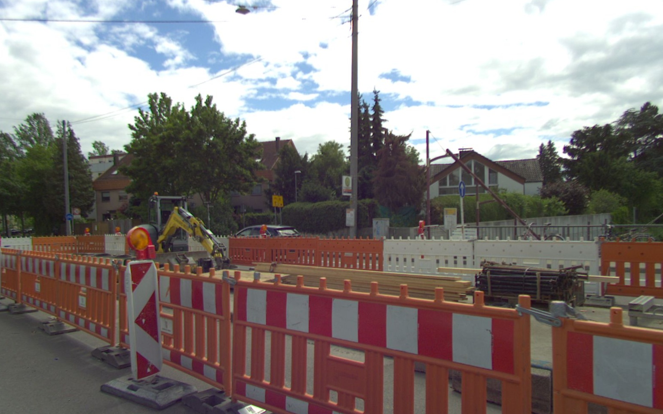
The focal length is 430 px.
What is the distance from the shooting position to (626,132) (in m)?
60.4

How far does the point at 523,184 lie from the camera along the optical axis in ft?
129

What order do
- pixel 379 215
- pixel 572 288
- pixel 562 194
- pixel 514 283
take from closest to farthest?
1. pixel 572 288
2. pixel 514 283
3. pixel 379 215
4. pixel 562 194

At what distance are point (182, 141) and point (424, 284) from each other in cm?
2669

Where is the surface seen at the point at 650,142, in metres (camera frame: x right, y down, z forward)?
(50.65, -9.92, 72.29)

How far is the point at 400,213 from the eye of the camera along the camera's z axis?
23.5m

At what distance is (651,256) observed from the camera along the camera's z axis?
7.37 m

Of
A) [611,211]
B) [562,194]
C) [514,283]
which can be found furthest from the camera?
[611,211]

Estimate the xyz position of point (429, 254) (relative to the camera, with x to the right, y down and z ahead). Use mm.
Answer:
(2165, 1032, 9649)

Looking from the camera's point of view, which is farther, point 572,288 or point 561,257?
point 561,257

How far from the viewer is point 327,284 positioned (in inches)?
323

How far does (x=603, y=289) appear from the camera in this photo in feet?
25.1

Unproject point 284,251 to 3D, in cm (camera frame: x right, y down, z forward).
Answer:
(-143, 131, 1281)

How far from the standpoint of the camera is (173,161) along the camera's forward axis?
2876cm

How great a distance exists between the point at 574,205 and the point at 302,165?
2589 cm

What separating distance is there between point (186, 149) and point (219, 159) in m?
2.20

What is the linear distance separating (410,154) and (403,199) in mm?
2382

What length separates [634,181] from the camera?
187ft

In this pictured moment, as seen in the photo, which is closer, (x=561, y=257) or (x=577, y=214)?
(x=561, y=257)

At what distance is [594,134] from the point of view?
61.9m

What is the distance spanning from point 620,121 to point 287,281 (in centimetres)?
8272

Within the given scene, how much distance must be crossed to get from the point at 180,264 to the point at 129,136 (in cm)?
2468

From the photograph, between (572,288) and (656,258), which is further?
(656,258)
